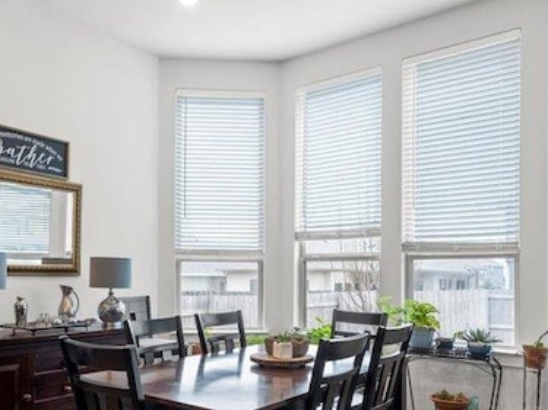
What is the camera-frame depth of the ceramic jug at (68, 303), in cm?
398.2
